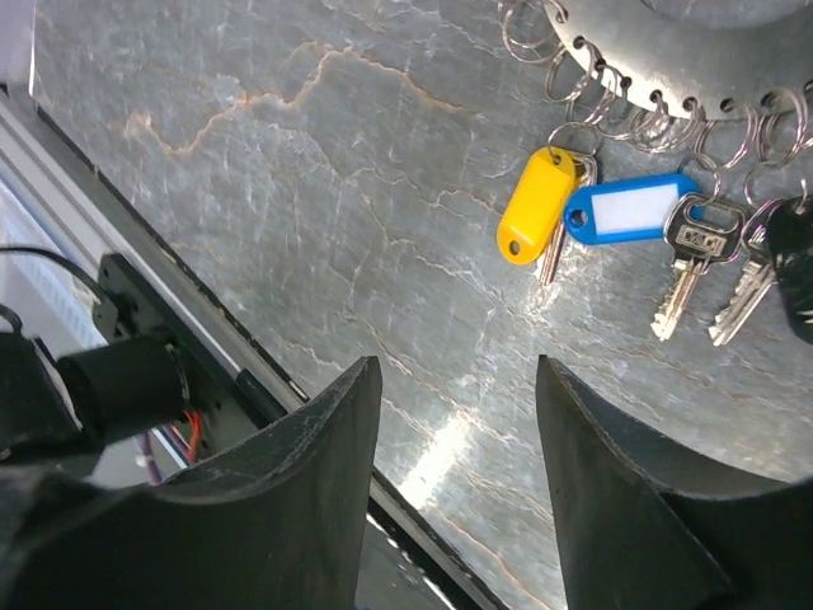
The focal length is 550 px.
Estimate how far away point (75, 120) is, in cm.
39.3
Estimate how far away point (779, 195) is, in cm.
17.3
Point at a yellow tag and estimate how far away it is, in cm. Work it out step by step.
Pixel: (548, 181)
Opposite edges: (509, 261), (563, 149)
Size in the image = √((563 - 509)² + (261 - 149)²) = 124 px
True size ≈ 4.9 cm
Depth = focal length · true size / size in the image = 550 · 4.9 / 124 = 21.7 cm
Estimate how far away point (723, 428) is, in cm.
19.7
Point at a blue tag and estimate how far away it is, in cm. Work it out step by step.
Pixel: (615, 210)
Opposite edges: (564, 219), (676, 204)
Size in the image = √((676 - 564)² + (219 - 204)²) = 113 px
True size ≈ 4.0 cm
Depth = focal length · true size / size in the image = 550 · 4.0 / 113 = 19.5 cm
